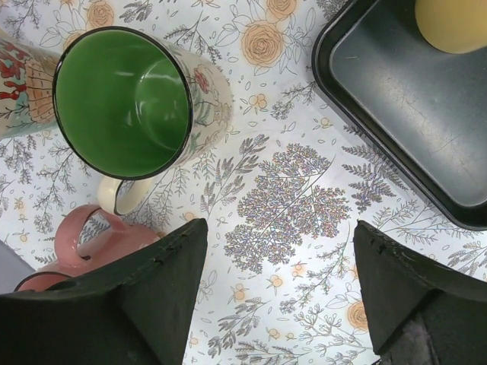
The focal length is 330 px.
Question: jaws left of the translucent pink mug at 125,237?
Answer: Nope

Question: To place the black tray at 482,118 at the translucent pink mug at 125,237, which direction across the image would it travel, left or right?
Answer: left

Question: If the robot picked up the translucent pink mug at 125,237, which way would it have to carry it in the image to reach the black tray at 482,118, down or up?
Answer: up

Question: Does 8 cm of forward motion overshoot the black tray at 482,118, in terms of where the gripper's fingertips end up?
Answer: Nope

